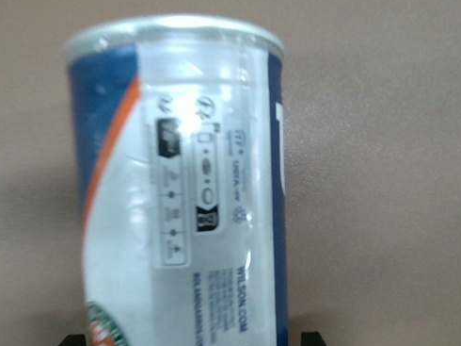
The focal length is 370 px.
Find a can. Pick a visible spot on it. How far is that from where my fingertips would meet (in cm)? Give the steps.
Where the fingertips would meet: at (194, 339), depth ≈ 16.4 cm
Can: at (177, 108), depth ≈ 9.7 cm
Ahead = object depth - fingertip depth = 9.7 - 16.4 = -6.7 cm
Right of the fingertips ≈ 0.0 cm
Down from the fingertips ≈ -8.6 cm
Straight-line distance = sqrt(ahead^2 + right^2 + down^2) = sqrt((-6.7)^2 + 0.0^2 + (-8.6)^2) = 10.9 cm
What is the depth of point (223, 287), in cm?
10.4
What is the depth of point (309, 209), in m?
0.169
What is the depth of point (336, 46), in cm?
16.1
